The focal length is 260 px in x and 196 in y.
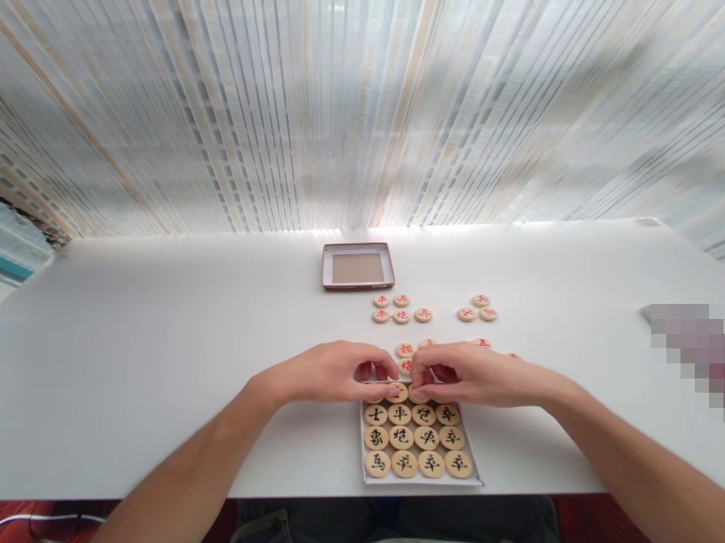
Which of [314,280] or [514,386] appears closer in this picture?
[514,386]

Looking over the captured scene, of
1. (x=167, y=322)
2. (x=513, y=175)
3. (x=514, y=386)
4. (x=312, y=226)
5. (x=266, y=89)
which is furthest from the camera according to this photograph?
(x=312, y=226)

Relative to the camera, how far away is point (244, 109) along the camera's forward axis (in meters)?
0.32

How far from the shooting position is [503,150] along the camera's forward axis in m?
0.40

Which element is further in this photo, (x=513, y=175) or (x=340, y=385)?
(x=513, y=175)

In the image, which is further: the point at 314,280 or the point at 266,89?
the point at 314,280

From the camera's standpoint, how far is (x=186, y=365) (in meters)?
0.35

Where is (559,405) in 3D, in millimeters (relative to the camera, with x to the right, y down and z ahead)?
(172, 157, 239)

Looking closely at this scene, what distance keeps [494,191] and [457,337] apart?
35.3 cm

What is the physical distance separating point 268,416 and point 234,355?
15.3 cm

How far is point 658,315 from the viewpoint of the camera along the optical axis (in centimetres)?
39.4

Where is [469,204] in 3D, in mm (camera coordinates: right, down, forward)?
(202, -168, 511)

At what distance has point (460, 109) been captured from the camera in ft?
1.09

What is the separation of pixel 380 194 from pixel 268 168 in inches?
7.51

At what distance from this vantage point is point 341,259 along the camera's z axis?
48.5cm

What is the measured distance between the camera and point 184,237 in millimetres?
537

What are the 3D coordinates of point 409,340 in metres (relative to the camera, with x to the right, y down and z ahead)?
(0.064, 0.126, 0.368)

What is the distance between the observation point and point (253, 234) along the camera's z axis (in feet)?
1.79

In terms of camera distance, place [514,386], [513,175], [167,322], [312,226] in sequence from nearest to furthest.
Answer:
1. [514,386]
2. [167,322]
3. [513,175]
4. [312,226]

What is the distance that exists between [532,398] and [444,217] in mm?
428

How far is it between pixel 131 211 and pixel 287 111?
0.40m

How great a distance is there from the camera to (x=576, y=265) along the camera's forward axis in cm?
47.9

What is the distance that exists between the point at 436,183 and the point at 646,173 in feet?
1.23
